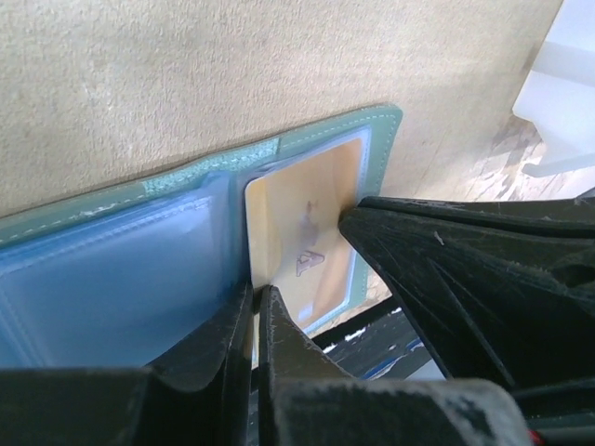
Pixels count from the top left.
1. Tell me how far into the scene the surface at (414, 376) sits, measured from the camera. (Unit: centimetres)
37.6cm
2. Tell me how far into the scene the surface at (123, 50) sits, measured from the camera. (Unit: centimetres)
8.4cm
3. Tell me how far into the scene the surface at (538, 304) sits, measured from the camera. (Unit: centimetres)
11.3cm
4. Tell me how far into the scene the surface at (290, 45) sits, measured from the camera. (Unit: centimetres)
11.2cm
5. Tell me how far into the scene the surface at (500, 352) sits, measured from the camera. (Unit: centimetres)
12.9cm
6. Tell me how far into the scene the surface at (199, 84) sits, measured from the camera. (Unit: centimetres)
10.0cm
